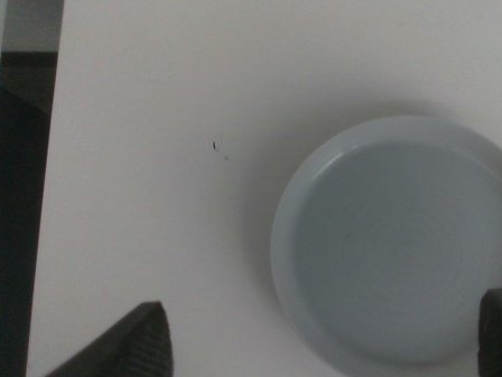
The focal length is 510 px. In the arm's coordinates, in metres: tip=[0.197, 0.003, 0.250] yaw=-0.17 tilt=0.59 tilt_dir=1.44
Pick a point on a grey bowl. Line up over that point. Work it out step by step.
Grey bowl: pixel (412, 253)
Where the gripper would land: (335, 315)
Offset right in the image ≈ 0.053 m
Offset up in the image ≈ 0.039 m
Image right, in the arm's axes = (cos(yaw), sin(yaw)) = (cos(-0.17), sin(-0.17)) = (0.986, -0.169)
Image up, in the arm's axes = (-sin(yaw), cos(yaw)) = (0.169, 0.986)
Move = offset right × image right + offset up × image up = 0.053 × (0.986, -0.169) + 0.039 × (0.169, 0.986) = (0.059, 0.029) m
Goal = tip + move = (0.197, 0.003) + (0.059, 0.029) = (0.256, 0.032) m
Length of the move = √(0.059² + 0.029²) = 0.066 m
Already lined up (within 0.02 m)? 0.066 ≥ 0.02, so no
